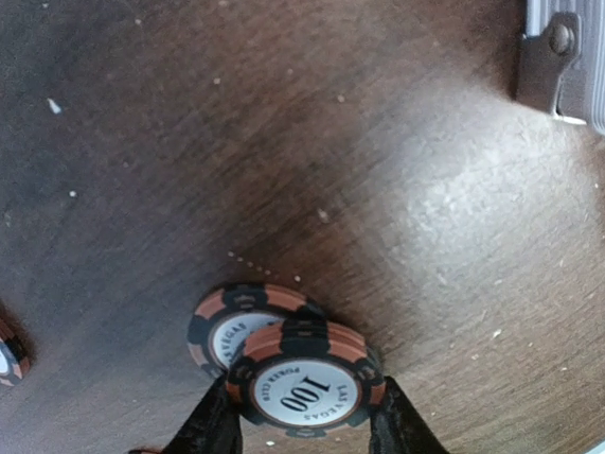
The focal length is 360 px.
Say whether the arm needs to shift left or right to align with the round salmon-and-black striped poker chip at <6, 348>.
left
